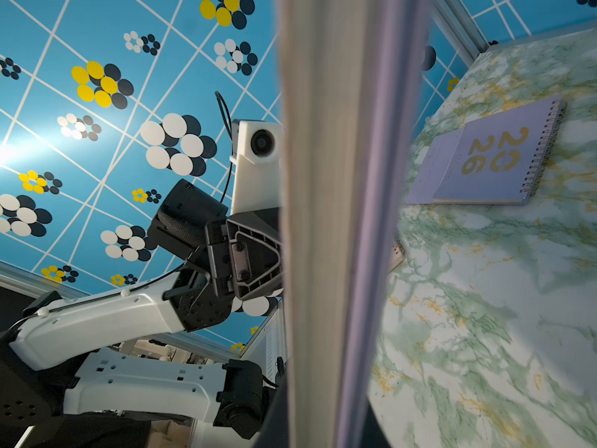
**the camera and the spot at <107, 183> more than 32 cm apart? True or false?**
true

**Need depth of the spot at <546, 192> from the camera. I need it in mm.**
Its depth is about 276 mm.

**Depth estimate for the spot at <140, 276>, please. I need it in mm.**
I'd say 692 mm.

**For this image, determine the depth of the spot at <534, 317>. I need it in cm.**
23.5 cm, roughly.

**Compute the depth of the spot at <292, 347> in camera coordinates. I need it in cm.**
6.2 cm from the camera.

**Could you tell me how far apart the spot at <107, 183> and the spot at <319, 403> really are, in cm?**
Roughly 69.8 cm.

